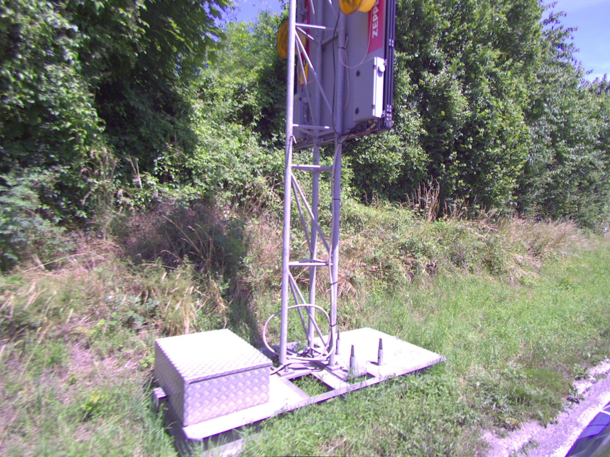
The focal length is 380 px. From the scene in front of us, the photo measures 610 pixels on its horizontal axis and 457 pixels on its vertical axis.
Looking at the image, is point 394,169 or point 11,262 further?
point 394,169

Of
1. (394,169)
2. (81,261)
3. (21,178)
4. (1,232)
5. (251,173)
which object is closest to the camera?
(1,232)

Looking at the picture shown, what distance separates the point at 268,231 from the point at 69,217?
273 centimetres

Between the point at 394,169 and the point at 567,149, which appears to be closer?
the point at 394,169

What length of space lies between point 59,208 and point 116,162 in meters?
1.01

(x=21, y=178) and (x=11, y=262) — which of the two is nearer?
(x=11, y=262)

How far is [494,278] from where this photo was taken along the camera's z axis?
8.13m

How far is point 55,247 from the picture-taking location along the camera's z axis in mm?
4310

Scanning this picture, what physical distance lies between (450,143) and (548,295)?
3.96 metres

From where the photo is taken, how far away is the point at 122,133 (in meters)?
5.43

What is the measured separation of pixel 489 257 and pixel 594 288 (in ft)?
7.08

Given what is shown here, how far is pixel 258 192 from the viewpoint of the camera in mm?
5912

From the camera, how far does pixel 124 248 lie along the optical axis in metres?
5.03

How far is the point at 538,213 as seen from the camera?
47.3 feet

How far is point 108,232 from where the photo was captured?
4742 mm

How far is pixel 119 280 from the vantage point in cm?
423

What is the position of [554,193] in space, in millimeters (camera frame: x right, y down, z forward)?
(10742, -1456, 16148)

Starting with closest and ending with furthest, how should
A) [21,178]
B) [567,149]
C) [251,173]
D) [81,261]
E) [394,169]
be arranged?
[21,178] < [81,261] < [251,173] < [394,169] < [567,149]

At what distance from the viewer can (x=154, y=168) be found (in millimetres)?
5856

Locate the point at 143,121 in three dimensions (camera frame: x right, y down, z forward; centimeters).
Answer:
(-239, -153, 562)

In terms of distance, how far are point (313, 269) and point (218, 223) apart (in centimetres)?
149

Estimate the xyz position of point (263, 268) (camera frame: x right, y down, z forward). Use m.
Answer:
(-0.58, 0.54, 5.31)

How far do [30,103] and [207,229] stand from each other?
7.81 ft
